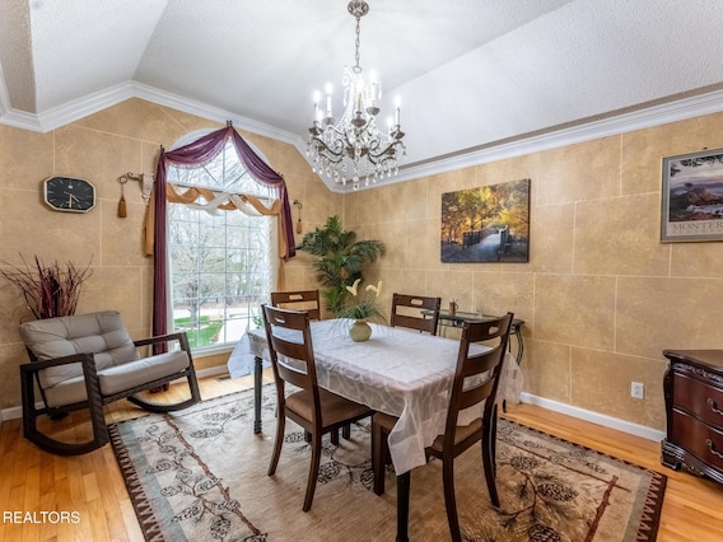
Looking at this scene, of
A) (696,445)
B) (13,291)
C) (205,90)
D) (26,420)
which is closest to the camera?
(696,445)

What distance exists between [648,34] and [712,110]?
2.43 feet

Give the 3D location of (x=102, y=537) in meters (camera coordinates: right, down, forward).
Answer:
(-1.21, 1.25, 1.68)

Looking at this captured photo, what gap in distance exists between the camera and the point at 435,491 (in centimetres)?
197

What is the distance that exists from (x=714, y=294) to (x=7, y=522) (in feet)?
14.3

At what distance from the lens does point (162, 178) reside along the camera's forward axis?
3575mm

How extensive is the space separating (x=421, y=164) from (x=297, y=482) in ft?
11.2

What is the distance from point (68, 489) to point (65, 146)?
2739mm

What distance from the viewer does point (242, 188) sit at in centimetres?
423

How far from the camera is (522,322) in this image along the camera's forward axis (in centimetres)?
314

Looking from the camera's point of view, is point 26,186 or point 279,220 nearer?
point 26,186

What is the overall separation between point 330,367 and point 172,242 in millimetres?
2797

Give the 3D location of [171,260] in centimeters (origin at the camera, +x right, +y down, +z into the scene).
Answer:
(-201, -11, 378)

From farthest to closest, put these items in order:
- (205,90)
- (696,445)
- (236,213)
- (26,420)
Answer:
(236,213)
(205,90)
(26,420)
(696,445)

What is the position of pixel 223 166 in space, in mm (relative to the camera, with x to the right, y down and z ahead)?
(-1601, -1224, 4123)

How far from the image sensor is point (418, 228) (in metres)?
4.21

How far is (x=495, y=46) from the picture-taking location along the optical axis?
2607mm

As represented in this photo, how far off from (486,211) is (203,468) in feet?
10.5

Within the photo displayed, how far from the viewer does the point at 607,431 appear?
2.67m

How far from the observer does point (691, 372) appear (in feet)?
6.87

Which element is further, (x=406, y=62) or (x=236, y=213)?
(x=236, y=213)

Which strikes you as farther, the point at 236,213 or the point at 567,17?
the point at 236,213

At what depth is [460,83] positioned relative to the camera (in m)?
3.03
